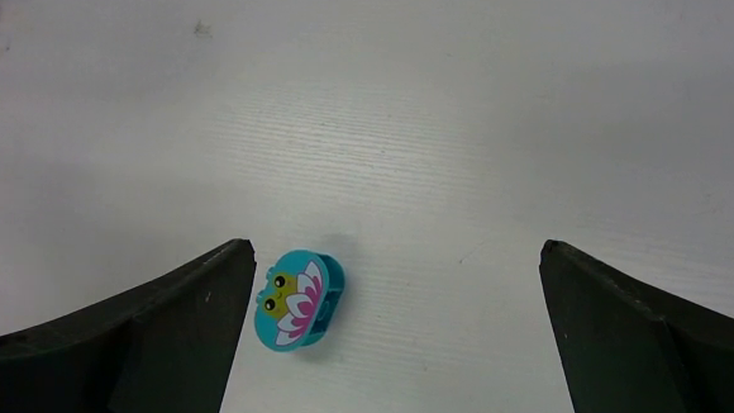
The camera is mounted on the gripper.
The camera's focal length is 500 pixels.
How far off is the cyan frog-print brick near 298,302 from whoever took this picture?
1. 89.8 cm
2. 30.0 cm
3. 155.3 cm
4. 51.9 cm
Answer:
2. 30.0 cm
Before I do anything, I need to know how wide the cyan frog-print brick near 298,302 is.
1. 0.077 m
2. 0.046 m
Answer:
2. 0.046 m
